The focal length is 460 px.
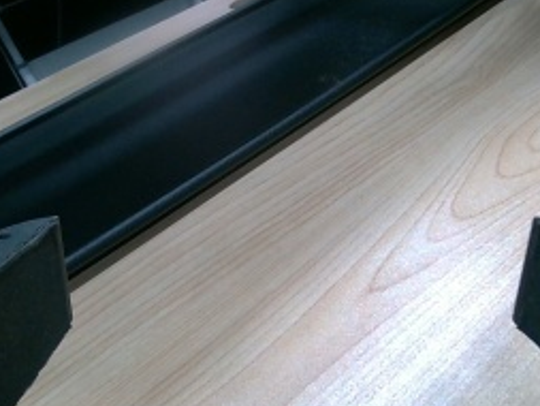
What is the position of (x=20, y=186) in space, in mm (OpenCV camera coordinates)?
(-129, -8, 231)

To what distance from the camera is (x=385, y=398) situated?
0.12 metres

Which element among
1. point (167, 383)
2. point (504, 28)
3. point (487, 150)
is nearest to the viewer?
point (167, 383)

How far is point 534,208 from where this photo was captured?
15.8 cm

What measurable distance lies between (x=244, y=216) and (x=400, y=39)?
0.15m

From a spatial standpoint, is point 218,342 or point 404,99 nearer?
point 218,342

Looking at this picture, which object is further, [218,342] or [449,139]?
[449,139]

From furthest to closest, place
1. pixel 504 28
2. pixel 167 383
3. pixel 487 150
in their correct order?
1. pixel 504 28
2. pixel 487 150
3. pixel 167 383

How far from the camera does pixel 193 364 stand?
0.451ft

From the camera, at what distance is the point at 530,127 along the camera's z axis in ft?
0.63

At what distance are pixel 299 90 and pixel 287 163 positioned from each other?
0.05m

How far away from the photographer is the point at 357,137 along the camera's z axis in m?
0.21

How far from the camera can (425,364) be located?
0.402ft

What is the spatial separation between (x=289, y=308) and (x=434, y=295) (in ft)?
0.14

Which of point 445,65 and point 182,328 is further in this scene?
point 445,65

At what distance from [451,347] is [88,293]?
125mm

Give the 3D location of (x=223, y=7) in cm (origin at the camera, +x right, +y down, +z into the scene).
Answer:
(-4.2, -17.2, 40.8)

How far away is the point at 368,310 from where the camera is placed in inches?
5.47

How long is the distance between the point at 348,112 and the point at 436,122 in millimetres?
43

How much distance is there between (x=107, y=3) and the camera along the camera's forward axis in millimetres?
1436

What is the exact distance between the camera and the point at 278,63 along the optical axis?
27.5cm

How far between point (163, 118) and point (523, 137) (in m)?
0.17

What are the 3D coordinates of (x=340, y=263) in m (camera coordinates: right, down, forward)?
(0.023, 0.020, 0.156)
